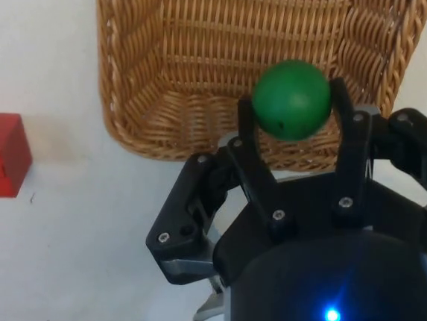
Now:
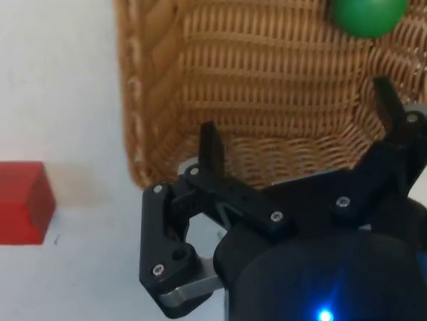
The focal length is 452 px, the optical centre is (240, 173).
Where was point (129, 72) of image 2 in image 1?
[106, 15]
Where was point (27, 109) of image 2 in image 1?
[5, 57]
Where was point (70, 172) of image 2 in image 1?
[47, 126]
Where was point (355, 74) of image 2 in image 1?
[333, 34]
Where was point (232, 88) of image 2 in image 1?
[212, 43]
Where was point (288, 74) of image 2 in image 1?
[268, 31]
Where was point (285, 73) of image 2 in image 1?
[265, 30]
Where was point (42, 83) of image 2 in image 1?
[20, 30]
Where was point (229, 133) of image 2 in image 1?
[207, 91]
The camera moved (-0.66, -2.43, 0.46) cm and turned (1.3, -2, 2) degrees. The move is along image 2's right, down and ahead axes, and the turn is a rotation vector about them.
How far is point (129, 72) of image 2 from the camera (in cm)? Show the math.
In image 1: (106, 15)
Lens distortion: small
Corrected for the turn = (106, 15) rotated by (-1.3, 2, -2) degrees = (119, 32)
Shift in y = 32 - 72 = -40 px
Pixels from centre = 32 - 173 = -141 px
Depth = (focal length * move down - pixels from centre * move ahead) / shift = (452 * (-2.43) - (-141) * 0.46) / (-40) = (-1098.36 - (-64.86)) / (-40) = -1033.5 / (-40) = 25.8 cm
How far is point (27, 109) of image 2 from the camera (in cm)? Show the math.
In image 1: (5, 57)
Lens distortion: small
Corrected for the turn = (5, 57) rotated by (-1.3, 2, -2) degrees = (22, 78)
Shift in y = 78 - 109 = -31 px
Pixels from centre = 78 - 173 = -95 px
Depth = (focal length * move down - pixels from centre * move ahead) / shift = (452 * (-2.43) - (-95) * 0.46) / (-31) = (-1098.36 - (-43.7)) / (-31) = -1054.66 / (-31) = 34.0 cm
